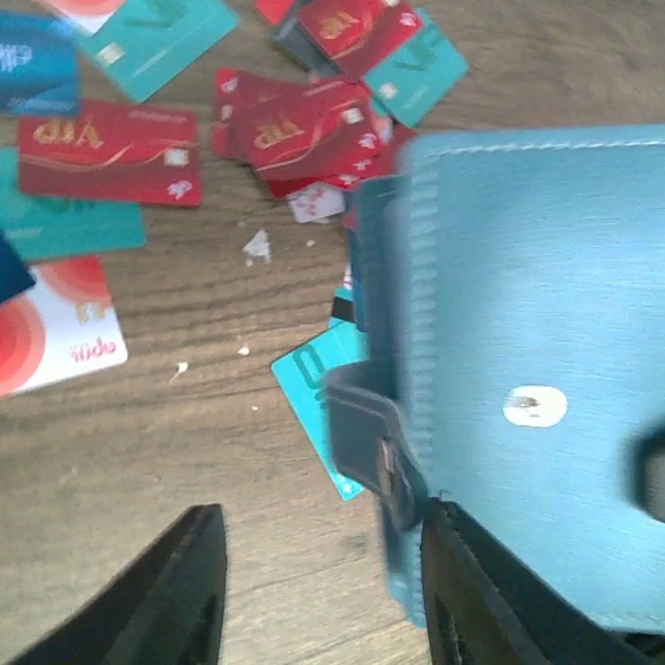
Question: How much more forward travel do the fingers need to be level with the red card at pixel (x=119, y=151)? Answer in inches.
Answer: About 8.6 in.

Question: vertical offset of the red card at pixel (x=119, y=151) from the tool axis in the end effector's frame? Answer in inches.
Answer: In the gripper's frame, the vertical correction needed to align with the red card at pixel (x=119, y=151) is 1.6 in up.

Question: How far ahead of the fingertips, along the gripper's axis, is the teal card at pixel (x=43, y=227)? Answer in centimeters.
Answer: About 18.2 cm, forward only.

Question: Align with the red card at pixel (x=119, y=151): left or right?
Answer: That's left.

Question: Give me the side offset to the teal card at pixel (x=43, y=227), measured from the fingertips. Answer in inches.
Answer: 5.2 in to the left to line up with the teal card at pixel (x=43, y=227).

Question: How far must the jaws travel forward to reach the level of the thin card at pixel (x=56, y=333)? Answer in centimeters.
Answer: 15.7 cm.

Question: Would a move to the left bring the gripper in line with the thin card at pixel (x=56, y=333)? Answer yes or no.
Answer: Yes

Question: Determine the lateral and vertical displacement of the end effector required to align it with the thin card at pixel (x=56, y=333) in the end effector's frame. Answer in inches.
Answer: To line the gripper up with the thin card at pixel (x=56, y=333) in its own frame, it should move 4.9 in to the left and 1.3 in down.

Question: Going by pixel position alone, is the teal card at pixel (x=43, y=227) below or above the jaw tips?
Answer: In the photo, the teal card at pixel (x=43, y=227) is above the jaw tips.

